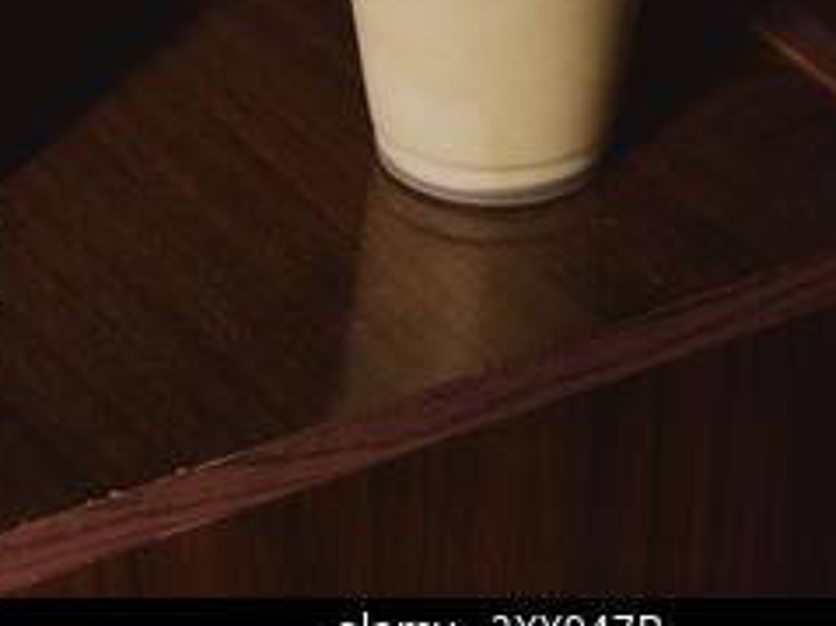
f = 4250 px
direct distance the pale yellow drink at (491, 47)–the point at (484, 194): 4.4 cm.
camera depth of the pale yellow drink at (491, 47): 98.3 cm.
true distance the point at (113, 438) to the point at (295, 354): 4.9 cm.
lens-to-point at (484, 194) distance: 100.9 cm.
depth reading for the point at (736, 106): 105.6 cm.
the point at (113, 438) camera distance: 93.3 cm.
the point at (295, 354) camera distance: 95.9 cm.
